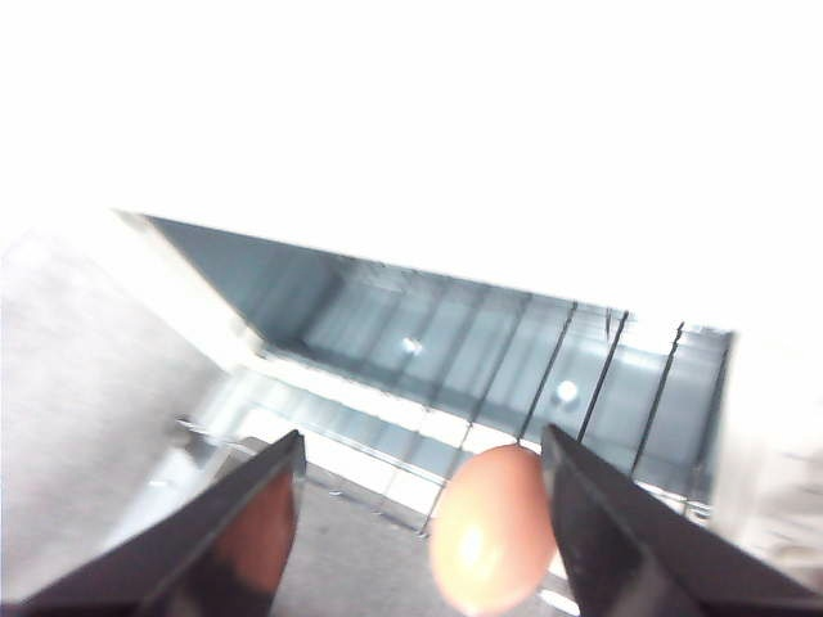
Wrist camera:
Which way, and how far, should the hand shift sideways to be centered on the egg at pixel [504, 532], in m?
right by 0.016
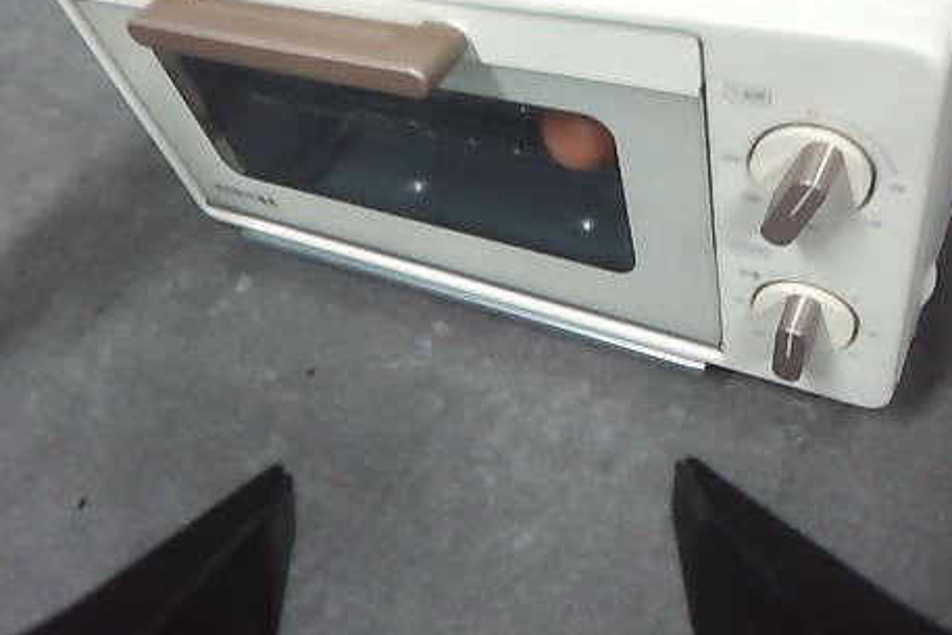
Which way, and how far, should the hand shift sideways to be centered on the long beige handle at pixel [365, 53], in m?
left by 0.038
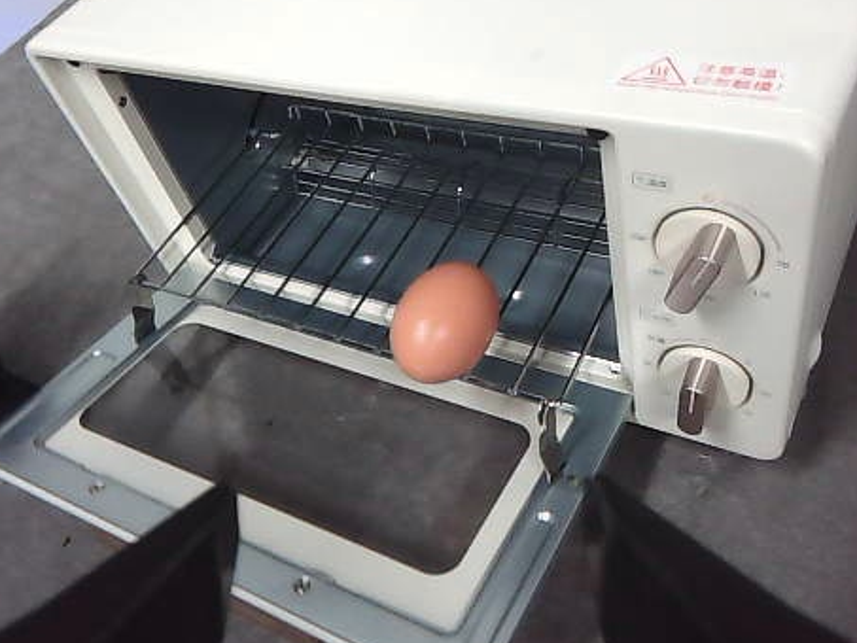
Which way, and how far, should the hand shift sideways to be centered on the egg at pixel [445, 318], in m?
right by 0.015
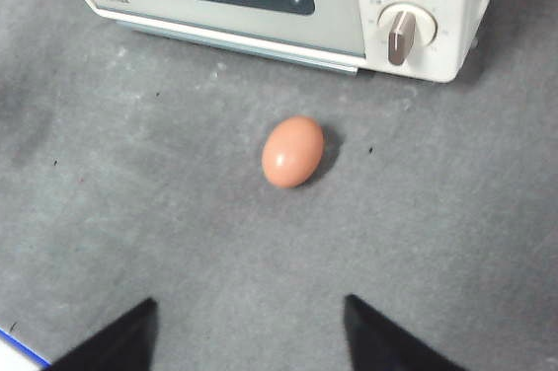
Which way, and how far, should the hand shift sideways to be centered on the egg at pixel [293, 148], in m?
right by 0.031
